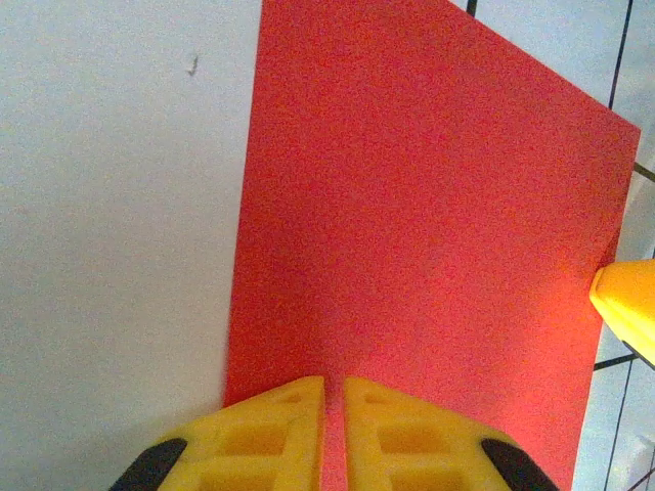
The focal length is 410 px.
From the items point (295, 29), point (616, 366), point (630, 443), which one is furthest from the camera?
point (630, 443)

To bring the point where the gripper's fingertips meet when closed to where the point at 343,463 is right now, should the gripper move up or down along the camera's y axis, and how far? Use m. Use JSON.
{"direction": "down", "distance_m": 0.021}

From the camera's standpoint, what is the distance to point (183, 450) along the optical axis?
61 millimetres

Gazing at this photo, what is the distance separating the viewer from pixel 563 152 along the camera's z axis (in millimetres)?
146

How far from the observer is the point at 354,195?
9.2cm

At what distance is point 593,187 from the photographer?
0.544 ft

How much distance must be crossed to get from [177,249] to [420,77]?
0.228 feet

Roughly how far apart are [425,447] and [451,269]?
0.188ft

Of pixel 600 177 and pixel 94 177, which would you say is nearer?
pixel 94 177

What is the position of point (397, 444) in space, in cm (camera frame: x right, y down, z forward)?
(1.3, 3.5, 7.2)

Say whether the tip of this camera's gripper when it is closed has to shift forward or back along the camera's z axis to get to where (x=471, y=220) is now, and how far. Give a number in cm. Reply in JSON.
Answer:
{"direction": "forward", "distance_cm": 2.6}

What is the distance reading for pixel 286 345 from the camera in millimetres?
87

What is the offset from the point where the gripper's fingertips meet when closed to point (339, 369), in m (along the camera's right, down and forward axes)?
(0.002, -0.005, 0.003)

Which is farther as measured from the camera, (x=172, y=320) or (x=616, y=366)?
(x=616, y=366)

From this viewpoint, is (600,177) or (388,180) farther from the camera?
(600,177)

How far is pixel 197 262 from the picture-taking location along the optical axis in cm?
7.3

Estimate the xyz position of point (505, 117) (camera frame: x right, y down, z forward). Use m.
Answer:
(0.054, -0.040, 0.121)

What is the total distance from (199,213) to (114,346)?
1.03 inches

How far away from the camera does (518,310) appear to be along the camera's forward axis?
0.144 metres

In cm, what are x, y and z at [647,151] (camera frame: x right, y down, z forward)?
(16.0, -4.8, 19.9)

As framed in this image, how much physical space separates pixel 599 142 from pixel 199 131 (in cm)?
16.3

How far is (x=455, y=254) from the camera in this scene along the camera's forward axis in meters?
0.117

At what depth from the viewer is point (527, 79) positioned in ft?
0.410

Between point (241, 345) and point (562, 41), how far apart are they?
14.3 cm

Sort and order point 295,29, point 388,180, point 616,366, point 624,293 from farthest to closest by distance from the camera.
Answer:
point 616,366 → point 624,293 → point 388,180 → point 295,29

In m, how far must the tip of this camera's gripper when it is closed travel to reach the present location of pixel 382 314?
0.023
